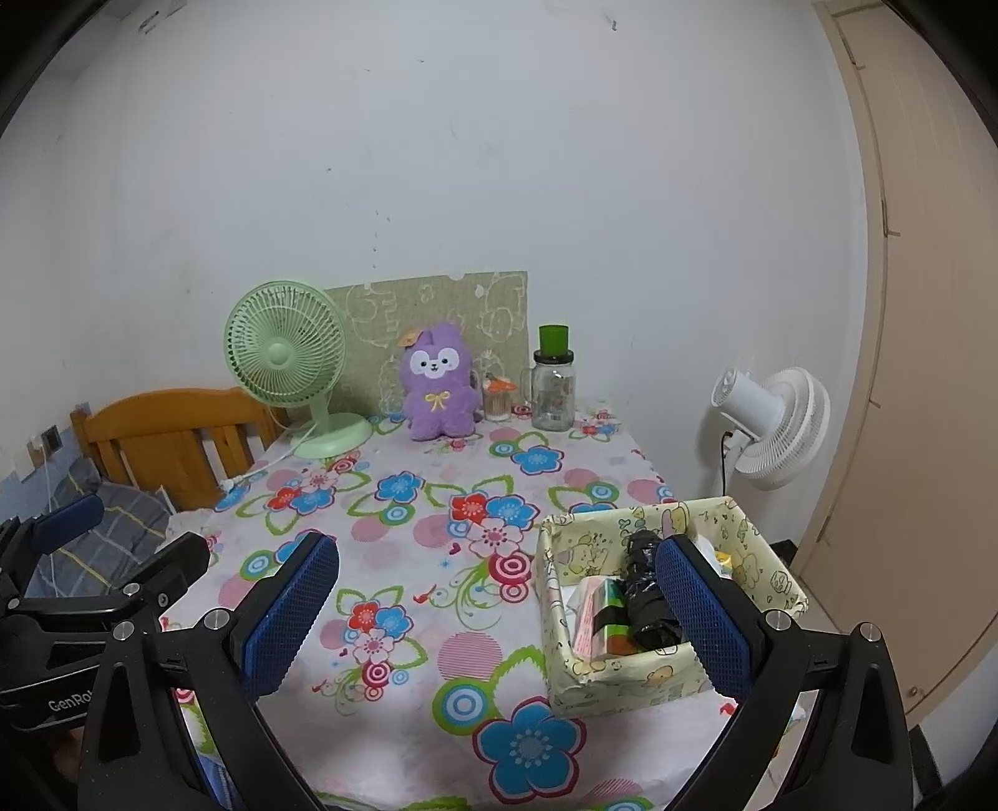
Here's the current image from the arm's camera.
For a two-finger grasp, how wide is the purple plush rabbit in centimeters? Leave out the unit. 13.0
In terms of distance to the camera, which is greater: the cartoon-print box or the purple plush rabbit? purple plush rabbit
